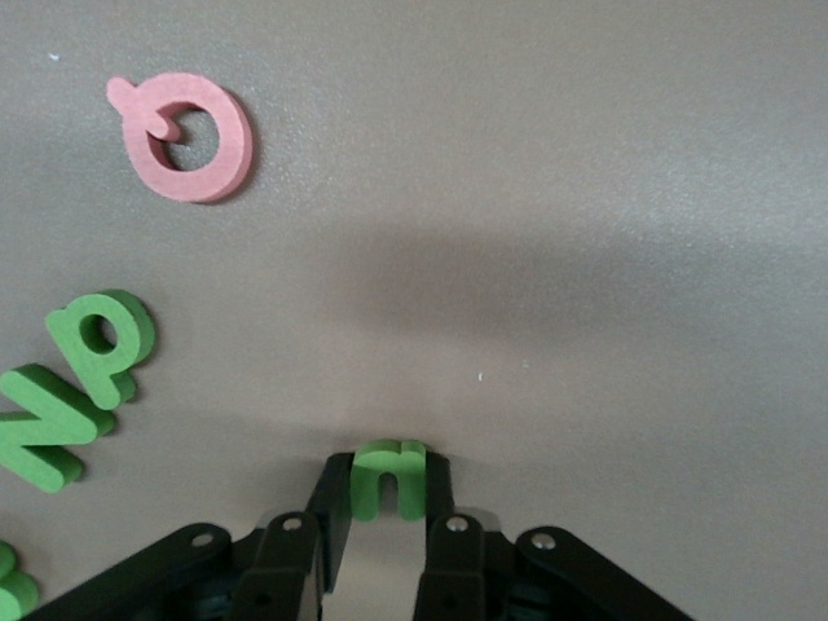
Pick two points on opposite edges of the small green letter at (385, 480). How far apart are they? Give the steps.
Actual size ≈ 2.2 cm
Opposite edges: (351, 480), (426, 480)
Size in the image = 426 - 351 = 75 px
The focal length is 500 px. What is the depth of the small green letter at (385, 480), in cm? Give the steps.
Distance from the camera = focal length × actual size / size in the image = 500 × 2.2 / 75 = 14.7 cm
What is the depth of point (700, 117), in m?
0.137
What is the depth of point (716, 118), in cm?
13.7
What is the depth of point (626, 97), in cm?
13.6
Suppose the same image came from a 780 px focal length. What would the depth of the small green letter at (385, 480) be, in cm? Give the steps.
Distance from the camera = focal length × actual size / size in the image = 780 × 2.2 / 75 = 22.9 cm
